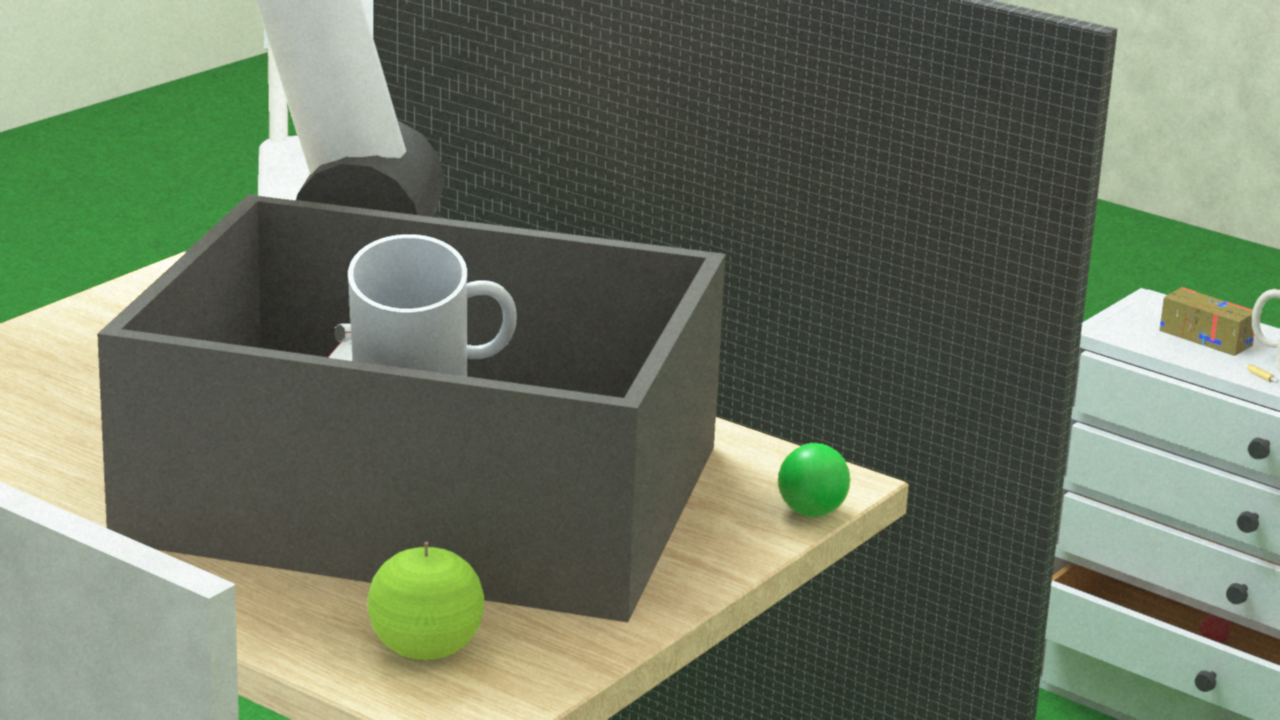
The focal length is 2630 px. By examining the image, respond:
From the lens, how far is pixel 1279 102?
5062mm

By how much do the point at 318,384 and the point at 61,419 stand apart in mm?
375

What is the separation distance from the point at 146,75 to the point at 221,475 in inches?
156.76

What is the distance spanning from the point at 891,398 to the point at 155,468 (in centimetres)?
75.6

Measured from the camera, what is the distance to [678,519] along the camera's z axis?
80.02 inches

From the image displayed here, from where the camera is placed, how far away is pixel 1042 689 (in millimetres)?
3602

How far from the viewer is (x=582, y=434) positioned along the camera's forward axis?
183.4 cm

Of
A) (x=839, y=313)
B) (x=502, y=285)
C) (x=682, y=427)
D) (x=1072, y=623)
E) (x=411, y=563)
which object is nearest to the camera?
(x=411, y=563)

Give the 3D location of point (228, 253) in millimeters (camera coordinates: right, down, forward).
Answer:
(-328, -85, 2097)

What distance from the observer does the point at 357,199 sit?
218.5 centimetres

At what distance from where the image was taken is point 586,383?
84.36 inches

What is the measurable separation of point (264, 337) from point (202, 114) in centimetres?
352.2

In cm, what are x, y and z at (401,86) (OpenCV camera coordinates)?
(-24.0, -27.5, 264.6)

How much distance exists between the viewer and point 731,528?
2.024 metres

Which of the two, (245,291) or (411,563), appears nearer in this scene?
(411,563)

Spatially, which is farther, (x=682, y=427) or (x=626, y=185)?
(x=626, y=185)

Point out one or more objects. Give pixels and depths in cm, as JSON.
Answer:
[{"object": "mug", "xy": [414, 286], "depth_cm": 196.3}]

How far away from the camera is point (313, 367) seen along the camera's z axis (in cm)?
186.3
